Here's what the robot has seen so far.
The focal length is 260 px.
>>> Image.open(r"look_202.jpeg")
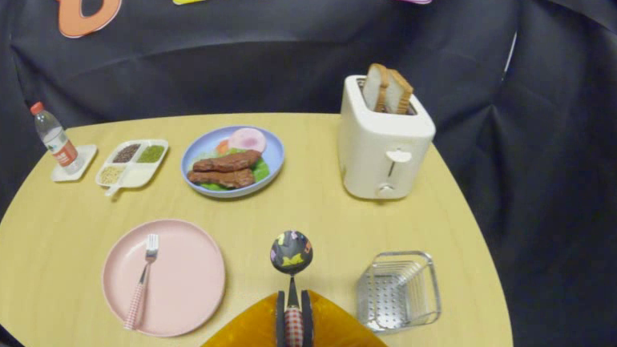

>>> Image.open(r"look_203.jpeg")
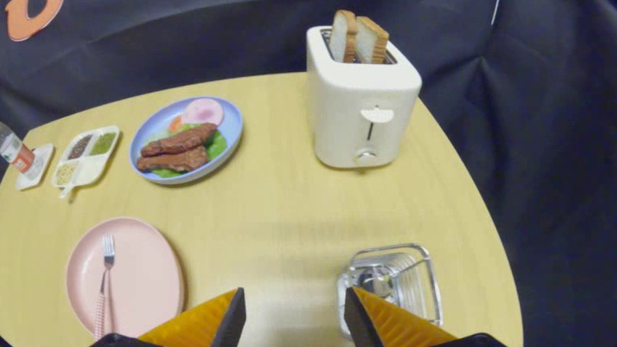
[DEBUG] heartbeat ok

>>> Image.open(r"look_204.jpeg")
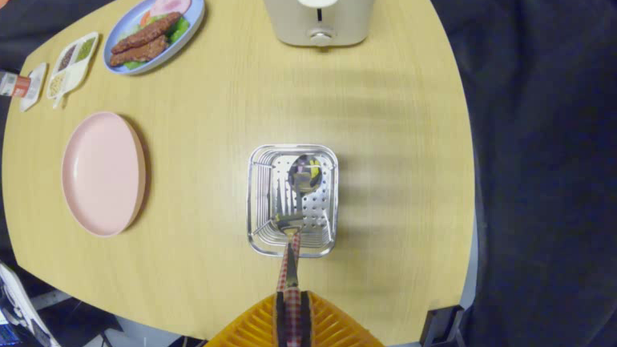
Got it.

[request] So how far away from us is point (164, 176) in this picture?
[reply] Close to 32.5 cm.
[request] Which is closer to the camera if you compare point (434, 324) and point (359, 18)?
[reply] The nearer one is point (359, 18).
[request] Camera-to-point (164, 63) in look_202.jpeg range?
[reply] That's 62.2 cm.
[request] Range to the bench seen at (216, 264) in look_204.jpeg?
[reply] Roughly 31.5 cm.
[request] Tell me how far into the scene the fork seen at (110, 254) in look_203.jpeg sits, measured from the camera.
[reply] Roughly 27.0 cm from the viewpoint.
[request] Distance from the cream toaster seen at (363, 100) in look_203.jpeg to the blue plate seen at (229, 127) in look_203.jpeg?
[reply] Looks like 24.6 cm.
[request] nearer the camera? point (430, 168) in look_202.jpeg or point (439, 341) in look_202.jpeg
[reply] The closer one is point (439, 341) in look_202.jpeg.
